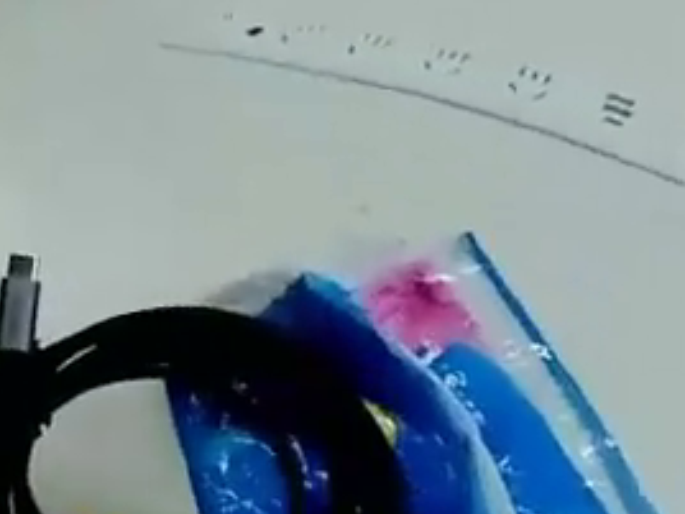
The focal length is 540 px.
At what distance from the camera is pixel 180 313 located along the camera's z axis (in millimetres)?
137

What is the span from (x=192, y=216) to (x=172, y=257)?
20mm

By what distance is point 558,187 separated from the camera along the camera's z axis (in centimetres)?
19.0

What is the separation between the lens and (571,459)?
128 mm

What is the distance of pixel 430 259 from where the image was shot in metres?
0.176

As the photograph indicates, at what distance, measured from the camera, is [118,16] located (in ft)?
1.157

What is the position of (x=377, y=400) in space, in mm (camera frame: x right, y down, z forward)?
(9, 35, 130)

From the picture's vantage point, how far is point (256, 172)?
0.702 feet

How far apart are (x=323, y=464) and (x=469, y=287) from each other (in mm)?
73

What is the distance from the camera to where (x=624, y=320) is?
15.3cm

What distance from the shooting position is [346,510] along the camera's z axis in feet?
0.376

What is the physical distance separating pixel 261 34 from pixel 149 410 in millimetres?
222

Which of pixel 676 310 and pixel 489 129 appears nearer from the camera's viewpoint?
pixel 676 310

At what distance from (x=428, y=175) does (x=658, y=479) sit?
0.132m

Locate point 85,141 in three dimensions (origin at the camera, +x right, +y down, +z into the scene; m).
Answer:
(-0.130, -0.061, 0.250)

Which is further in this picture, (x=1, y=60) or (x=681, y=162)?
(x=1, y=60)

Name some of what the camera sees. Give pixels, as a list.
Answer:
- blue packet (504, 446)
- coiled black rubbery cable (185, 446)

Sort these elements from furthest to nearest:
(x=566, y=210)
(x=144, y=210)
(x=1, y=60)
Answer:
1. (x=1, y=60)
2. (x=144, y=210)
3. (x=566, y=210)
